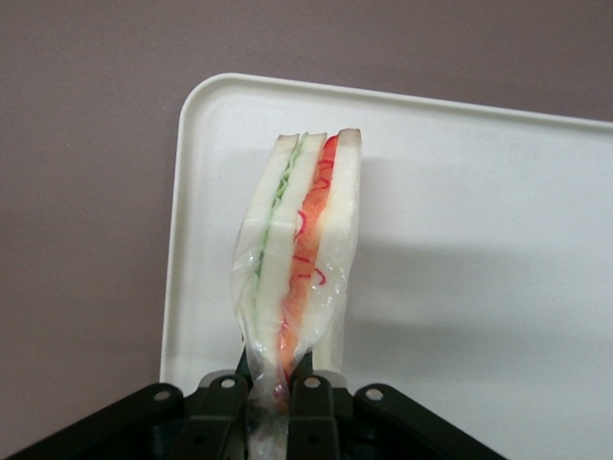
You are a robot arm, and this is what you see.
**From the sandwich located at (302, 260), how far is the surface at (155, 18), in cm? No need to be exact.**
20

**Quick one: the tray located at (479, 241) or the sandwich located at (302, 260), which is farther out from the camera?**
tray

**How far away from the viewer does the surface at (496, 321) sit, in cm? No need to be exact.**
26

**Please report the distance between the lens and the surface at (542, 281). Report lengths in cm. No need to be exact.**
25

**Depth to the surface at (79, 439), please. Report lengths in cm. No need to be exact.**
9

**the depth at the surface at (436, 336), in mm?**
260

